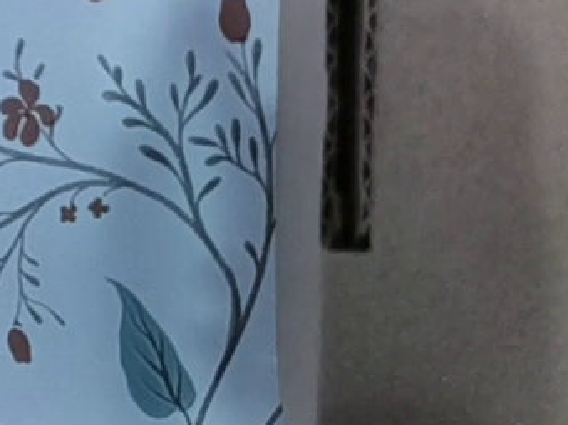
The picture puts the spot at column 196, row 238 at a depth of 4.5 inches.
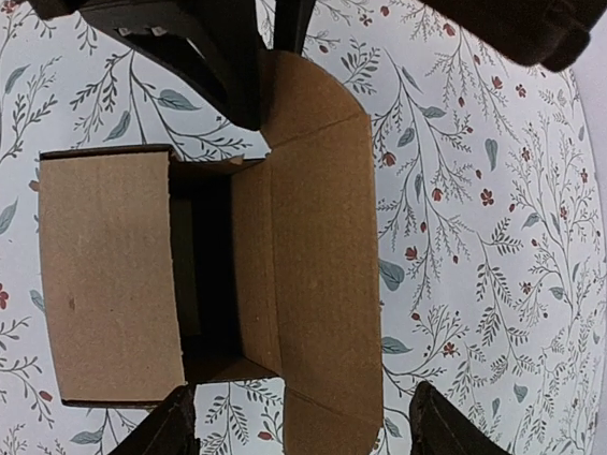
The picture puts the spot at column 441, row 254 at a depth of 11.6 inches.
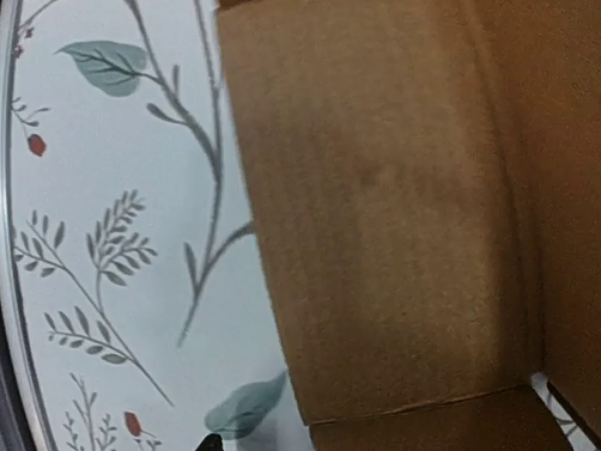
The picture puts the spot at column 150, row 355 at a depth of 4.0 inches.
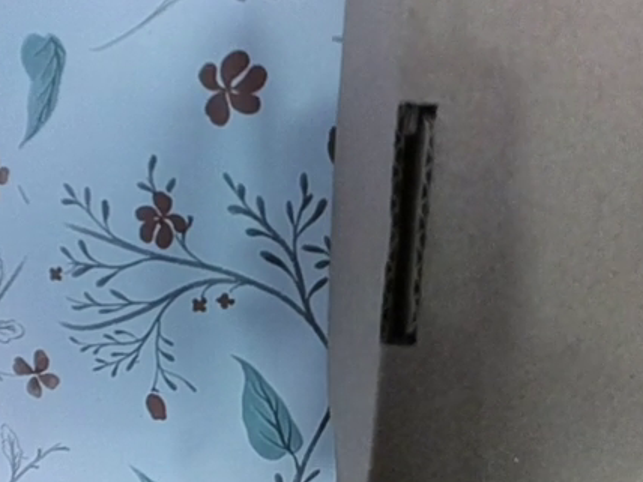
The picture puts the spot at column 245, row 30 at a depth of 4.4 inches.
